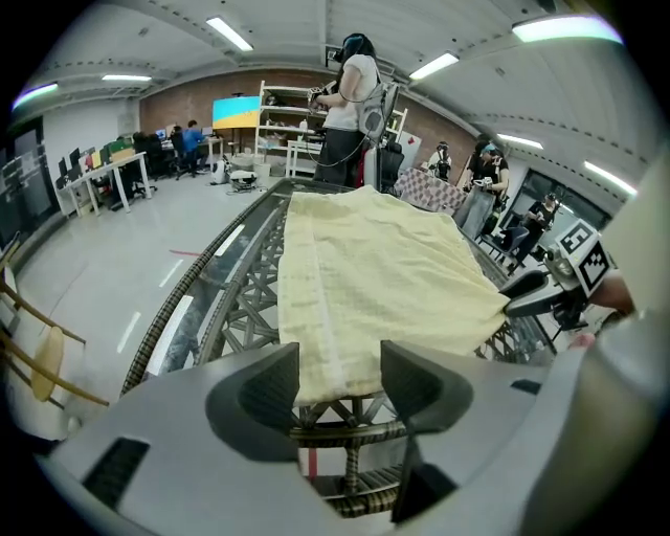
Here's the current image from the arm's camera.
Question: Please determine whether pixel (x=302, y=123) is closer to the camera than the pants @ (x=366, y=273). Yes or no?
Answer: no

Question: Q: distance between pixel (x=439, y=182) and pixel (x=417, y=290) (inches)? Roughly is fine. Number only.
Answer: 75

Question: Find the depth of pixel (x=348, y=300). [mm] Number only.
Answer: 145

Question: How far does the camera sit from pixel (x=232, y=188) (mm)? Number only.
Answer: 2045

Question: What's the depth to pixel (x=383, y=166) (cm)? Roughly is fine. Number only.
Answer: 270

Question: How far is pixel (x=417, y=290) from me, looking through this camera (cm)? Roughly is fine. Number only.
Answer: 18

